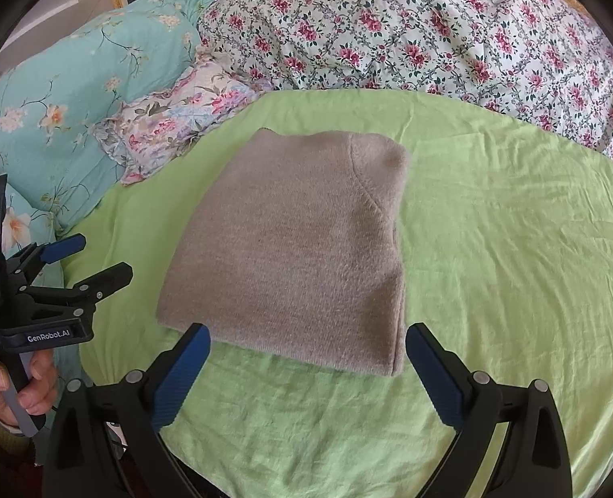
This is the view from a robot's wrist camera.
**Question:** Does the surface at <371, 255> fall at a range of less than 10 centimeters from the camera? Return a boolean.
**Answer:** False

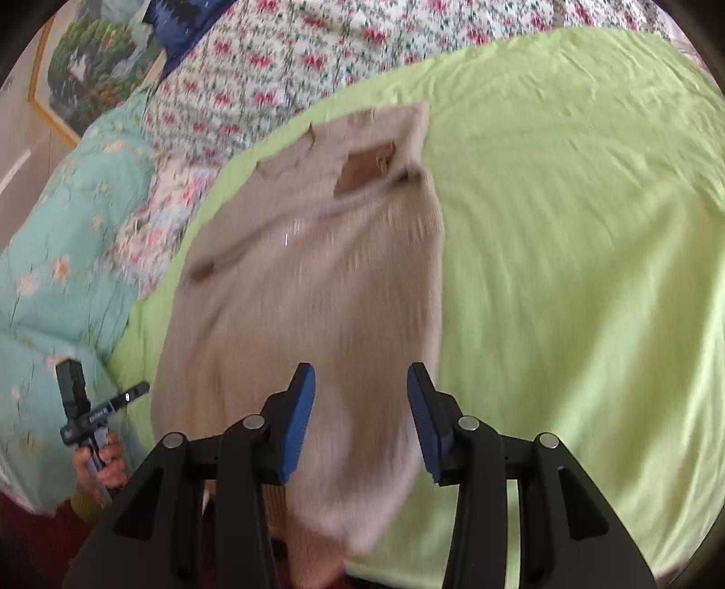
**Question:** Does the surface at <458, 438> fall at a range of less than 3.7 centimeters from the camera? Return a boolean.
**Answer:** False

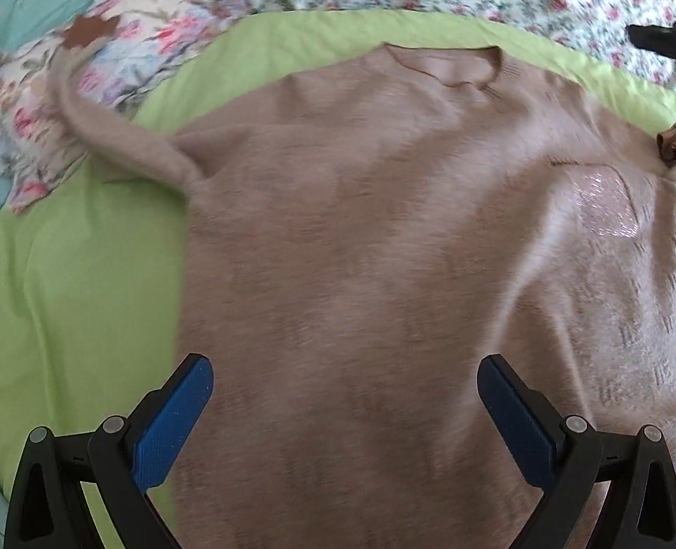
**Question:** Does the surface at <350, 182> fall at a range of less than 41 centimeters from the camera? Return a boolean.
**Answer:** True

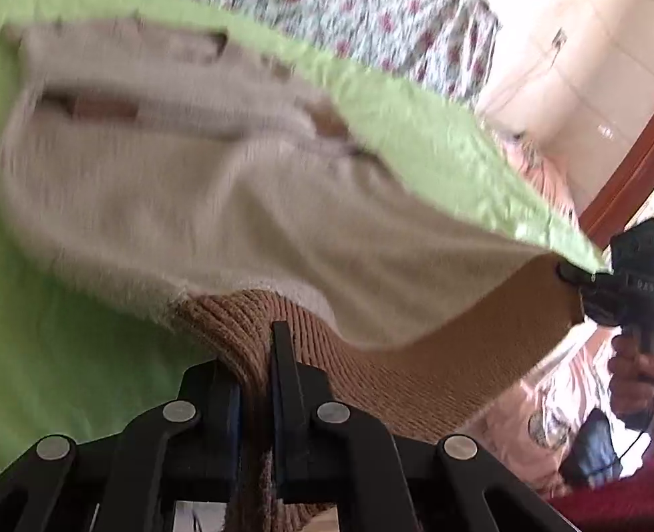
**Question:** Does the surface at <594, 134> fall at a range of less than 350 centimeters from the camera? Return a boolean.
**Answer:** True

